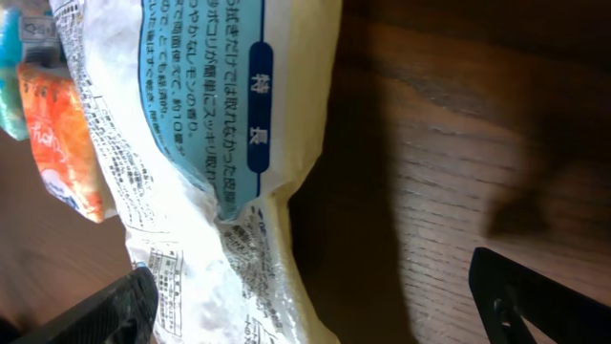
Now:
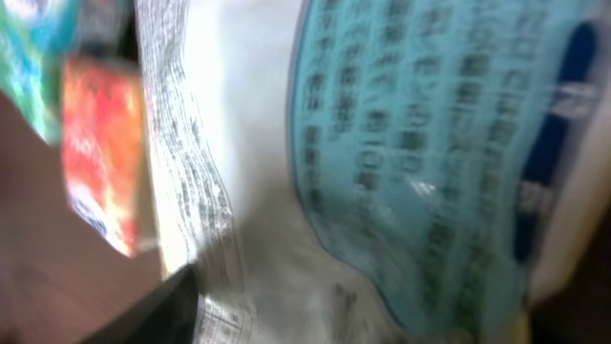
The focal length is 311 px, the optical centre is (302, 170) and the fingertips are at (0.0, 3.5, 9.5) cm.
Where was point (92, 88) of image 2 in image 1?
[41, 93]
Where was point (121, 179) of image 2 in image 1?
[79, 162]
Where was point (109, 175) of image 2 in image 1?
[68, 160]
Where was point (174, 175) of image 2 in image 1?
[104, 152]
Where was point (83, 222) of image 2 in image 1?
[58, 200]
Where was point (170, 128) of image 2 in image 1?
[92, 118]
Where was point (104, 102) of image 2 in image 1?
[53, 103]
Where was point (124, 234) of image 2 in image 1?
[90, 205]
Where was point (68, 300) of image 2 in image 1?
[64, 272]
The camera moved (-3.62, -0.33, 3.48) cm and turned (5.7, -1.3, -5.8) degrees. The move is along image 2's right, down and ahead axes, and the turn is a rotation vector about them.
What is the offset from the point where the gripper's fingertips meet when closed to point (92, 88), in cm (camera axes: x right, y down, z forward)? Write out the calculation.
Same point in image 1: (41, 93)
Lens distortion: small, but the parallax is too slight for a reliable depth
Estimated depth: about 11.4 cm
Right of the camera = (x - centre x) * depth / focal length = (92 - 302) * 11.4 / 311 = -7.7 cm
Down from the camera = (y - centre y) * depth / focal length = (88 - 170) * 11.4 / 311 = -3.0 cm
Offset = (right, down, depth) - fingertips = (-7.7, -3.0, 11.4) - (0.0, 3.5, 9.5) = (-7.7, -6.5, 1.9) cm
If I closed now, would that point be between the fingertips? no
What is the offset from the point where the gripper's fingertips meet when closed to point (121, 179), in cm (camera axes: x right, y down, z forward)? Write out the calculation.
Same point in image 1: (79, 162)
Lens distortion: small, but the parallax is too slight for a reliable depth
Estimated depth: about 11.6 cm
Right of the camera = (x - centre x) * depth / focal length = (121 - 302) * 11.6 / 311 = -6.8 cm
Down from the camera = (y - centre y) * depth / focal length = (179 - 170) * 11.6 / 311 = 0.3 cm
Offset = (right, down, depth) - fingertips = (-6.8, 0.3, 11.6) - (0.0, 3.5, 9.5) = (-6.8, -3.2, 2.1) cm
If I closed now, would that point be between the fingertips? no
